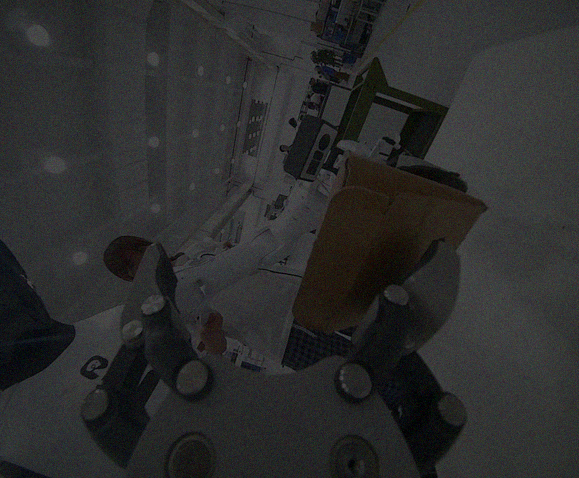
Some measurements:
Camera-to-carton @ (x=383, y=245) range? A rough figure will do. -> 11 centimeters
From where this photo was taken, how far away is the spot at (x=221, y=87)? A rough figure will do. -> 515 centimeters
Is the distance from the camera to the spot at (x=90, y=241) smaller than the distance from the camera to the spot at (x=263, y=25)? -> Yes
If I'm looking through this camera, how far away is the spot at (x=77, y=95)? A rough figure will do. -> 278 centimeters
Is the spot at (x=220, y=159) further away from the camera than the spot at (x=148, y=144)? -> Yes
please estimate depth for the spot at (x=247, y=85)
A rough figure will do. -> 585 centimeters
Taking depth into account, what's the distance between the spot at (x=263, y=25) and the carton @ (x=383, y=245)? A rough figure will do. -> 563 centimeters
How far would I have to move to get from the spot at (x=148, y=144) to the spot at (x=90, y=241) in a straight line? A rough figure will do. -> 201 centimeters
